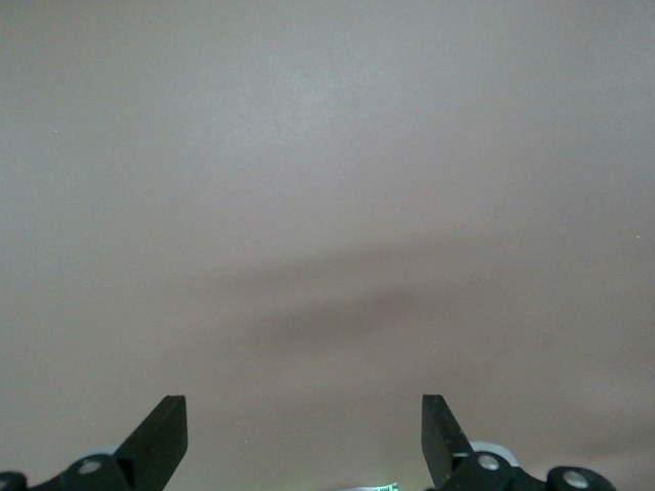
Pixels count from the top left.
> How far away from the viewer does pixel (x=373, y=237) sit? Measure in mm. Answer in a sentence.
The scene depth at pixel (x=373, y=237) is 575 mm.
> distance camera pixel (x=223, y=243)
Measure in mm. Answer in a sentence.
The camera is separated from pixel (x=223, y=243) by 572 mm.
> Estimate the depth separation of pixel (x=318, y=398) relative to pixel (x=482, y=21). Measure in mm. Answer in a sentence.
The additional distance from the camera to pixel (x=318, y=398), beyond pixel (x=482, y=21), is 101 mm.
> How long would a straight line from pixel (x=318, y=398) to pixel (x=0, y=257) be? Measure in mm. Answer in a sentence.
Pixel (x=318, y=398) and pixel (x=0, y=257) sit about 508 mm from each other.
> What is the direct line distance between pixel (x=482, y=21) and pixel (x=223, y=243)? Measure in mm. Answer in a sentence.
The real-world distance between pixel (x=482, y=21) and pixel (x=223, y=243) is approximately 460 mm.
